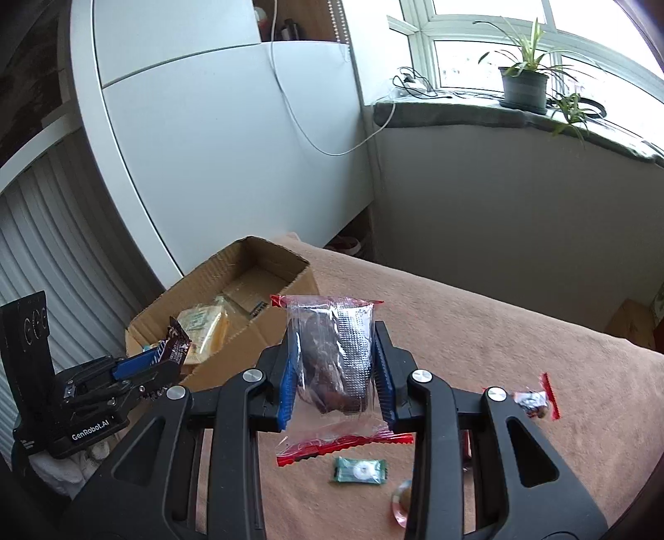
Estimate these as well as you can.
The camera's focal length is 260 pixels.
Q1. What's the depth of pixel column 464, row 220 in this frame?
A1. I'd say 0.665 m.

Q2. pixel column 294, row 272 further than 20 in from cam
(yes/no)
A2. no

